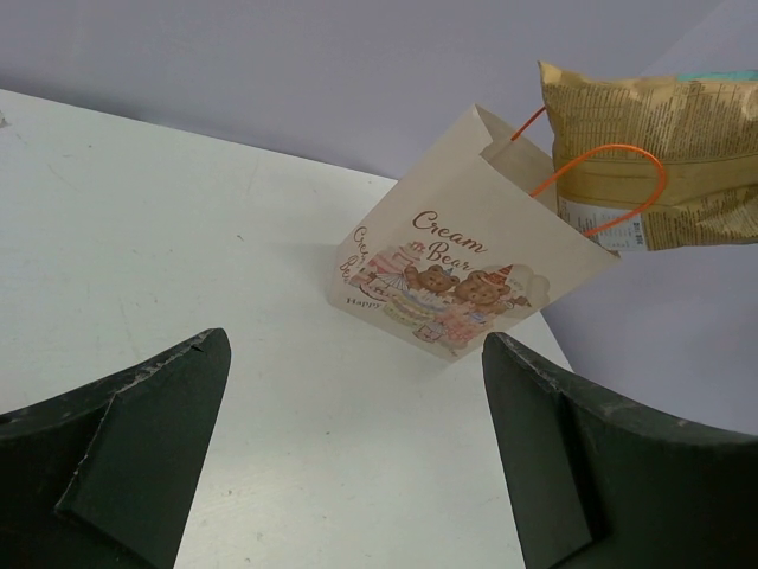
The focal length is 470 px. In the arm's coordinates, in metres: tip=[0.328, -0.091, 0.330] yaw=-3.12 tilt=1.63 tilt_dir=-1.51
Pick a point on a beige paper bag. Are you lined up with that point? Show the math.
Beige paper bag: pixel (458, 255)
Spot straight below the gripper: (129, 552)
Offset right in the image ~ 0.207 m
Offset up in the image ~ 0.287 m
Image right, in the arm's axes = (cos(yaw), sin(yaw)) = (cos(-3.12), sin(-3.12)) = (-1.000, -0.022)
Image up, in the arm's axes = (-sin(yaw), cos(yaw)) = (0.022, -1.000)
Move = offset right * image right + offset up * image up = 0.207 * (-1.000, -0.022) + 0.287 * (0.022, -1.000) = (-0.201, -0.292) m
New position = tip + move = (0.328, -0.091) + (-0.201, -0.292) = (0.127, -0.383) m
Distance to move = sqrt((-0.201)**2 + (-0.292)**2) = 0.354 m
Lined up (within 0.02 m)? 0.354 >= 0.02, so no
